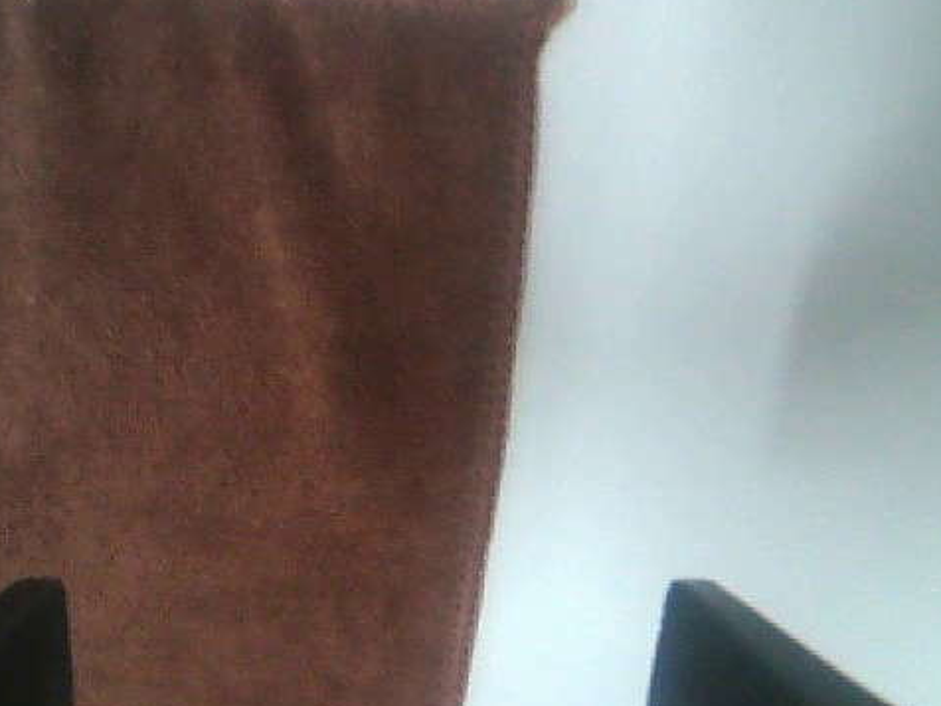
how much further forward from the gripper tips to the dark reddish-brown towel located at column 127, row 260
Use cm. ~8.1 cm
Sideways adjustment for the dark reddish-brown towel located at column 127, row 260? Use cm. left by 4.2 cm
